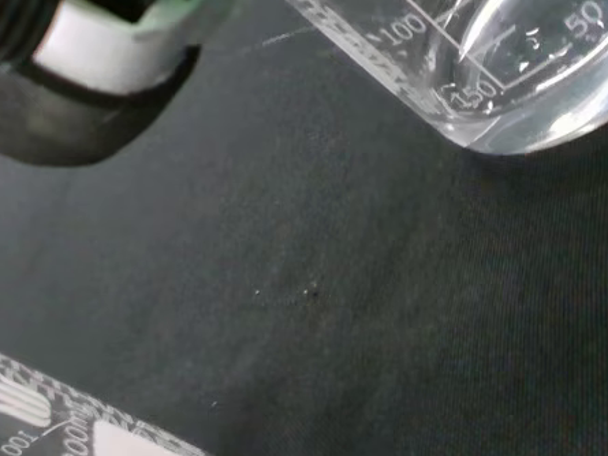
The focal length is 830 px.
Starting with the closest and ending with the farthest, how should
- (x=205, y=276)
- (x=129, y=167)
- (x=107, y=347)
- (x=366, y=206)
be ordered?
(x=366, y=206)
(x=205, y=276)
(x=107, y=347)
(x=129, y=167)

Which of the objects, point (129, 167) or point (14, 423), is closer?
point (14, 423)

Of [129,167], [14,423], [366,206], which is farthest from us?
[129,167]

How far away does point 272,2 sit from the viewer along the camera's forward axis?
12.36 inches

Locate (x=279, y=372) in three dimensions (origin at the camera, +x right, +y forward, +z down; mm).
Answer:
(-5, 180, 31)

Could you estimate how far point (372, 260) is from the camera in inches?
6.91

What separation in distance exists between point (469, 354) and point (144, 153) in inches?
8.87

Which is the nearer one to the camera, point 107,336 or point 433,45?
point 433,45

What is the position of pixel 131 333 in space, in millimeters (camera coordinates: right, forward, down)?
(-52, 252, 32)

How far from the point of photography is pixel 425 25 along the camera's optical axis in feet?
0.451

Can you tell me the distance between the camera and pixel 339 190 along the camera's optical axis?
20.1 centimetres

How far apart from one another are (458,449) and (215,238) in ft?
0.410

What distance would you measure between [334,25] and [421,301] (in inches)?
2.09

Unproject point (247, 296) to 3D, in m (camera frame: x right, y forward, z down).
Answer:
(-0.014, 0.208, 0.017)

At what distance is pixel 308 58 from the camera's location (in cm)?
26.1

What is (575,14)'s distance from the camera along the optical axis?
13.4 centimetres

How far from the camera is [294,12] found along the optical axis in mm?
291

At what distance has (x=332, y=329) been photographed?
173mm

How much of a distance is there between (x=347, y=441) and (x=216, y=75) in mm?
198

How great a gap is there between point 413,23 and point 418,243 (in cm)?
4.7

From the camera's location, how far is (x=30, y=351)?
1.039 ft

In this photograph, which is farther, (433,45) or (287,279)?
(287,279)
